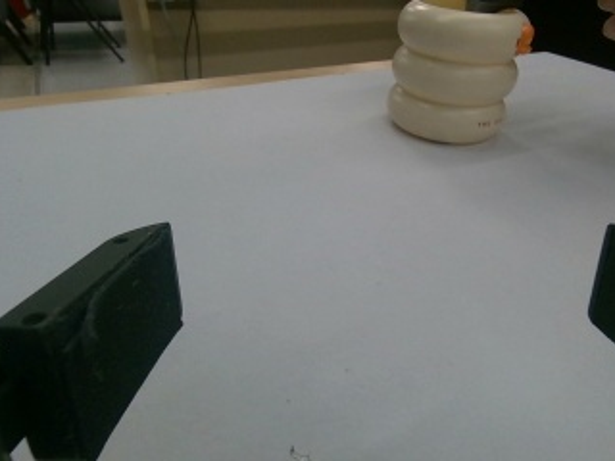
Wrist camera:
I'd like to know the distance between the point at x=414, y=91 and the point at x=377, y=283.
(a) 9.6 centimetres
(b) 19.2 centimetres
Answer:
(b)
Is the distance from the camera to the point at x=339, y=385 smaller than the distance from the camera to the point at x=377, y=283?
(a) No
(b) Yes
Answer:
(b)
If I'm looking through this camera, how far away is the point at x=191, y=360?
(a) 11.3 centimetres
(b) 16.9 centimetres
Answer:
(b)
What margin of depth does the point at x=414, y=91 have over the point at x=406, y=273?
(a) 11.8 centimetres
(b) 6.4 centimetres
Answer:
(a)
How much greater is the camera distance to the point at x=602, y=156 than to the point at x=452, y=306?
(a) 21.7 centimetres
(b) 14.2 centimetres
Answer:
(b)
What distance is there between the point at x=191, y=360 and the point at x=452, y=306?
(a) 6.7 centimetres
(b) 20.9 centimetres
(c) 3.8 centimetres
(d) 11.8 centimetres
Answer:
(d)
